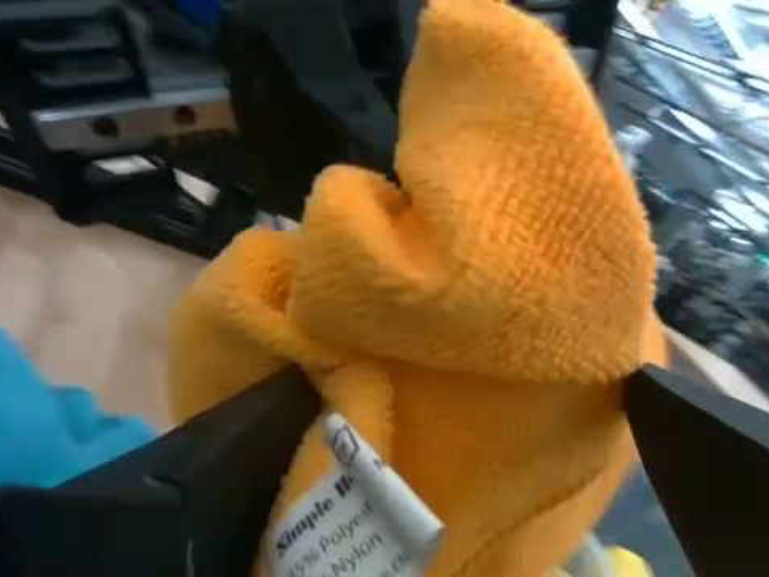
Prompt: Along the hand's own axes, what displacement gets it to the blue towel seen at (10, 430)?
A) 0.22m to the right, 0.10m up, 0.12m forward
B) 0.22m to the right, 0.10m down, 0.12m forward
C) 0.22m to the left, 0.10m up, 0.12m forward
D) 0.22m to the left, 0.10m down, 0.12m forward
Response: D

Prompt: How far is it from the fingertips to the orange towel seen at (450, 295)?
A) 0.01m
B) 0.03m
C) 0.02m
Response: B

